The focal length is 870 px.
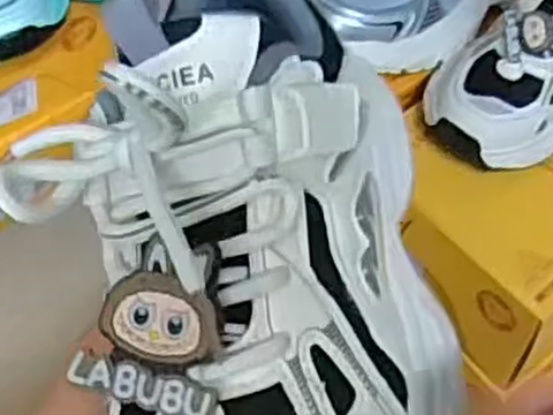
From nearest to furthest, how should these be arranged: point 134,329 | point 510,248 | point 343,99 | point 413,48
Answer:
1. point 134,329
2. point 343,99
3. point 510,248
4. point 413,48

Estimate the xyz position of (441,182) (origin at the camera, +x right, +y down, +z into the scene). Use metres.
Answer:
(0.122, -0.018, 0.633)

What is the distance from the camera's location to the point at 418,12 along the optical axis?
659mm

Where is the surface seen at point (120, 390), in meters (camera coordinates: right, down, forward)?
(-0.038, 0.045, 0.216)

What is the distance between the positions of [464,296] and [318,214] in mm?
415

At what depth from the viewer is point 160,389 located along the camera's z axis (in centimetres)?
21.4

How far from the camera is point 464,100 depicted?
594 millimetres

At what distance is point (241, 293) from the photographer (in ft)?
0.736

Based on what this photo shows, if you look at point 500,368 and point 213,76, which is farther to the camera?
point 500,368

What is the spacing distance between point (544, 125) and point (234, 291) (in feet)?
1.496

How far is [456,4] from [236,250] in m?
0.507

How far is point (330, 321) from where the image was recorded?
0.765 ft

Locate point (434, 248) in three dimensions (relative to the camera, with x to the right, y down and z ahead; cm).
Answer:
(11.9, 3.1, 64.6)

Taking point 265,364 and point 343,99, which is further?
point 343,99

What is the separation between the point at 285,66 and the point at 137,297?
0.251 feet

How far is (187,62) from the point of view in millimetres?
235

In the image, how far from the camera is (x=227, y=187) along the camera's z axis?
0.745 feet

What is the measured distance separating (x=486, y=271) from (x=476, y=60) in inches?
6.13

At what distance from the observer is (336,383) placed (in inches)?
8.95

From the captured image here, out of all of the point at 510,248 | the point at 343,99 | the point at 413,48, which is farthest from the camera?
the point at 413,48

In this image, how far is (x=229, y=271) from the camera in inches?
8.93

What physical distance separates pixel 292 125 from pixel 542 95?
1.408ft

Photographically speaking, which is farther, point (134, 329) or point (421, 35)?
point (421, 35)
